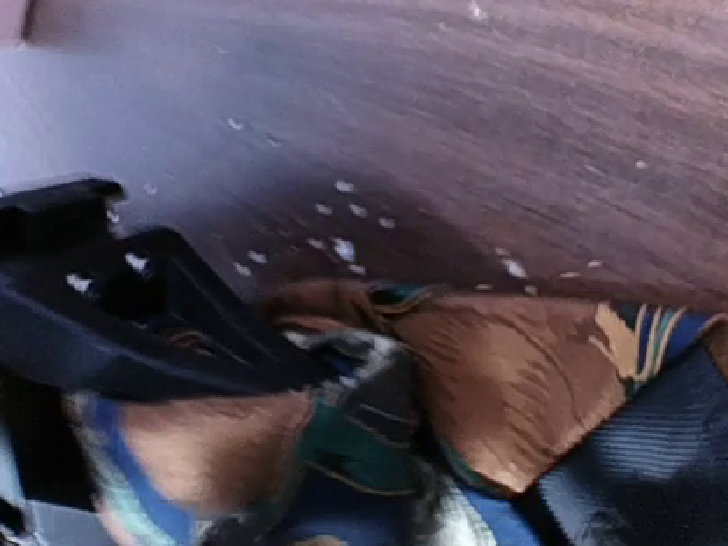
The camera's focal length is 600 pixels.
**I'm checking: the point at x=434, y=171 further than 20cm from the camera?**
No

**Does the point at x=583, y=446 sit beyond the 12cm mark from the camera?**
No

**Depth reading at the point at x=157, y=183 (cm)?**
22.7cm

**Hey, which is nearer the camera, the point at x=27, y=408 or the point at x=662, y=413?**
The point at x=662, y=413

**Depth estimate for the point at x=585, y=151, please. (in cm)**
9.8cm

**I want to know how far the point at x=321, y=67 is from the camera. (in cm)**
14.6cm

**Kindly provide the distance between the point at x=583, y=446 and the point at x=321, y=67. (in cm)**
10.8cm

